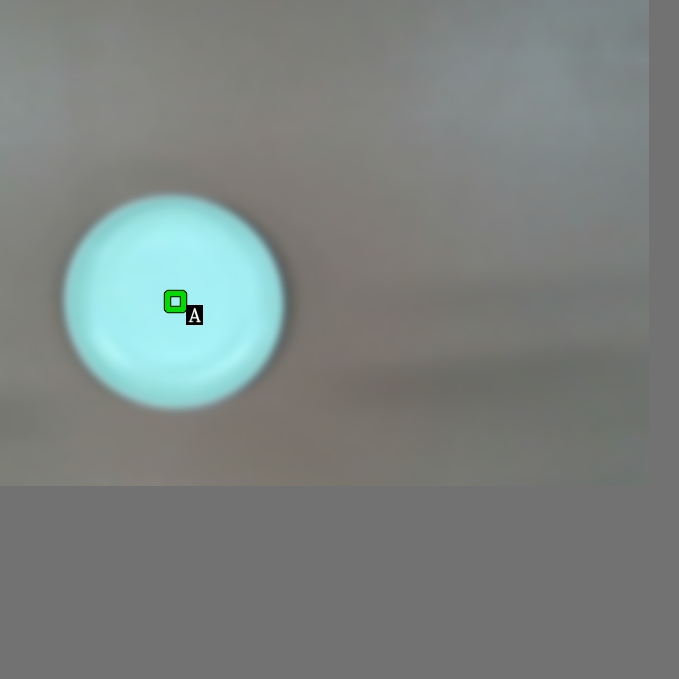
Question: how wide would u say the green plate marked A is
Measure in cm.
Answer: 19.9 centimetres

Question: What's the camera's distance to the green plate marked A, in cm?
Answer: 56.0 centimetres

